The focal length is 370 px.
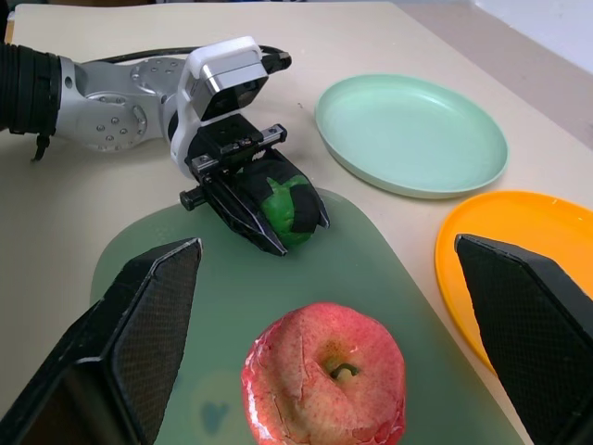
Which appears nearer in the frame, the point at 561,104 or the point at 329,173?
the point at 329,173

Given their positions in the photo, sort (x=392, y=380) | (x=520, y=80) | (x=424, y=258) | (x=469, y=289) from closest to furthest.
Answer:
(x=469, y=289) < (x=392, y=380) < (x=424, y=258) < (x=520, y=80)

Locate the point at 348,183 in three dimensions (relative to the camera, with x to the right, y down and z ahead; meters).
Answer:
(0.052, -0.035, 0.334)

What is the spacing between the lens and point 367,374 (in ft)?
0.527

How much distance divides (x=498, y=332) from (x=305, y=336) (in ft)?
0.317

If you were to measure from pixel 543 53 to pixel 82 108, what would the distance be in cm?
68.2

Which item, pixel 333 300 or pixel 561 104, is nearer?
pixel 333 300

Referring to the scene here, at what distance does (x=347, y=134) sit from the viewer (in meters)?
0.379

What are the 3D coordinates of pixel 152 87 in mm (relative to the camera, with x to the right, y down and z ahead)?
(-106, -102, 277)

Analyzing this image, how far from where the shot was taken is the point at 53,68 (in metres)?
0.251

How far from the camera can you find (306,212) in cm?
24.2

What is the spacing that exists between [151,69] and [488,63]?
0.498m

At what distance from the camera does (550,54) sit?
0.591 metres

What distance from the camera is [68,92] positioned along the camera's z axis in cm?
25.4

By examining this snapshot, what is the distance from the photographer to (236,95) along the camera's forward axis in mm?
231

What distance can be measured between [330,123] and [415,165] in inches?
3.93

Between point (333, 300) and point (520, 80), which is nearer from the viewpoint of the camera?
point (333, 300)

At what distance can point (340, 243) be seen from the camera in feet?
0.932

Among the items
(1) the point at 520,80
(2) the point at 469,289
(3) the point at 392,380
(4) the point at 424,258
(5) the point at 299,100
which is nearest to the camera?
(2) the point at 469,289

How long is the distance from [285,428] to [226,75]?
185 mm

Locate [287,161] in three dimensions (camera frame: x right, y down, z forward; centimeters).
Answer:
(-0.3, -4.4, 26.9)

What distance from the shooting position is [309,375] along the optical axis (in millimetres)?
153

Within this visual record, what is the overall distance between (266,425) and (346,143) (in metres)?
0.281
